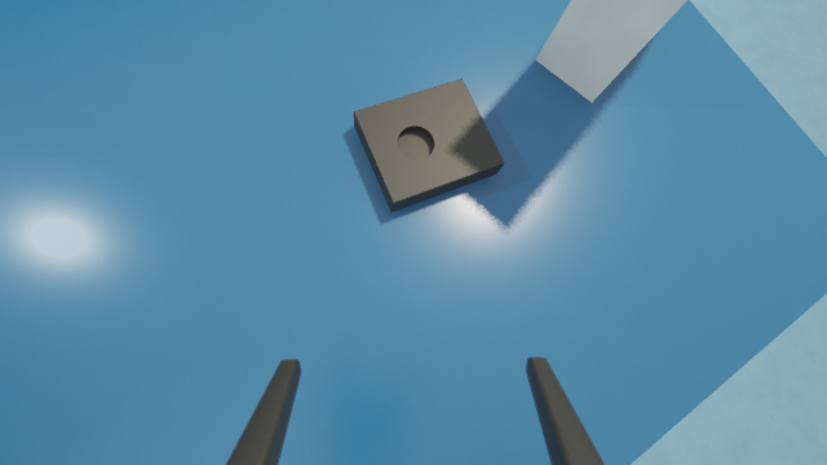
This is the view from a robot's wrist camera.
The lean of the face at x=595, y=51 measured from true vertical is 0°.
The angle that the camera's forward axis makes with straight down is 17°.
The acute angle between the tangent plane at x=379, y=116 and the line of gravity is 90°.
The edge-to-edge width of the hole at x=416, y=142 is 0.9 inches.
